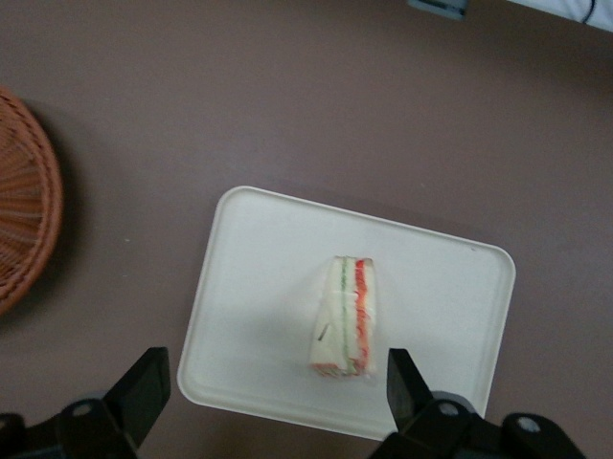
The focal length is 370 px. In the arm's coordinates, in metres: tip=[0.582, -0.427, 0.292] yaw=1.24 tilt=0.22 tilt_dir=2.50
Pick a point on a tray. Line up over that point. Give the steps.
Tray: pixel (258, 250)
Going straight down, the gripper lands at: (282, 287)
Error right in the picture: about -0.029 m
Error up in the picture: about 0.046 m
Picture right, in the arm's axes = (cos(yaw), sin(yaw)) = (cos(1.24), sin(1.24)) = (0.325, 0.946)
Picture up, in the arm's axes = (-sin(yaw), cos(yaw)) = (-0.946, 0.325)
Move = error right * picture right + error up * picture up = -0.029 * (0.325, 0.946) + 0.046 * (-0.946, 0.325) = (-0.053, -0.012) m
New position = tip + move = (0.582, -0.427) + (-0.053, -0.012) = (0.529, -0.439) m
Distance to move = sqrt((-0.053)^2 + (-0.012)^2) = 0.054 m
Lined up before the move (within 0.02 m)? 0.054 >= 0.02, so no
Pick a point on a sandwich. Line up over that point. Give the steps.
Sandwich: pixel (345, 315)
Going straight down, the gripper lands at: (282, 287)
Error right in the picture: about 0.070 m
Error up in the picture: about -0.028 m
Picture right, in the arm's axes = (cos(yaw), sin(yaw)) = (cos(1.24), sin(1.24)) = (0.325, 0.946)
Picture up, in the arm's axes = (-sin(yaw), cos(yaw)) = (-0.946, 0.325)
Move = error right * picture right + error up * picture up = 0.070 * (0.325, 0.946) + (-0.028) * (-0.946, 0.325) = (0.049, 0.057) m
New position = tip + move = (0.582, -0.427) + (0.049, 0.057) = (0.631, -0.370) m
Distance to move = sqrt(0.049^2 + 0.057^2) = 0.075 m
Lined up before the move (within 0.02 m)? 0.075 >= 0.02, so no
